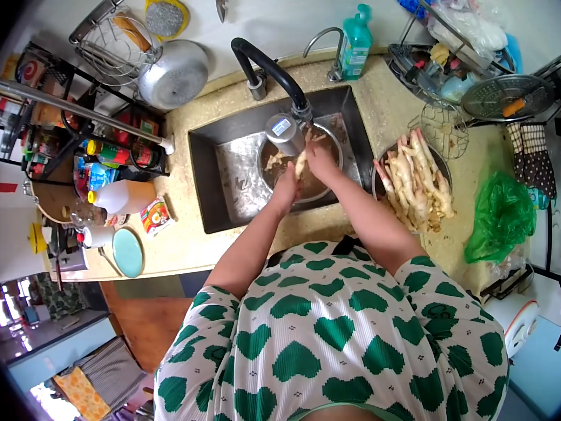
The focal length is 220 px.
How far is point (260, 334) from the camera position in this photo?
21.6cm

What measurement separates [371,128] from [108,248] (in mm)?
1125

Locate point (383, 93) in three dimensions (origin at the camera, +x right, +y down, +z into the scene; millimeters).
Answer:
(321, -371, 557)

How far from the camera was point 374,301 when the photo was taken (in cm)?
22.6

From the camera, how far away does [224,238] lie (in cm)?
64.2

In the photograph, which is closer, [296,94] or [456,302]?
[456,302]

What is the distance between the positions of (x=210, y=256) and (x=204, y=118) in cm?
44.5

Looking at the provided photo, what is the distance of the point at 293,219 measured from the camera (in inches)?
23.88

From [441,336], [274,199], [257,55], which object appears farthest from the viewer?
[274,199]

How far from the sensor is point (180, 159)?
65.6cm

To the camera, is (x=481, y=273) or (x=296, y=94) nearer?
(x=296, y=94)

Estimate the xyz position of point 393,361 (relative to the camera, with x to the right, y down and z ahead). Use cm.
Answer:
(10.5, 14.8, 14.9)

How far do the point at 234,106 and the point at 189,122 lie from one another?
173 mm

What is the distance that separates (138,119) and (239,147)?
57.8 centimetres

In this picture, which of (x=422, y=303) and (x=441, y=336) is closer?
(x=441, y=336)

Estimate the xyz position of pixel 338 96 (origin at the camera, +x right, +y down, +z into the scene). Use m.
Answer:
(0.200, -0.405, 0.672)

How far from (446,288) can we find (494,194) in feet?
2.039

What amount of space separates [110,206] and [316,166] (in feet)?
2.085

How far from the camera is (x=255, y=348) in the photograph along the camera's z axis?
199 mm

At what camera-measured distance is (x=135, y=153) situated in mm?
515

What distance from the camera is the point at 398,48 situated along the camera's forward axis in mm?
465

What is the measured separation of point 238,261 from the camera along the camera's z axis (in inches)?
15.50

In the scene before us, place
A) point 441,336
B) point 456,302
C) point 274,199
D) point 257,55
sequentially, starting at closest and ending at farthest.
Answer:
point 441,336 < point 456,302 < point 257,55 < point 274,199
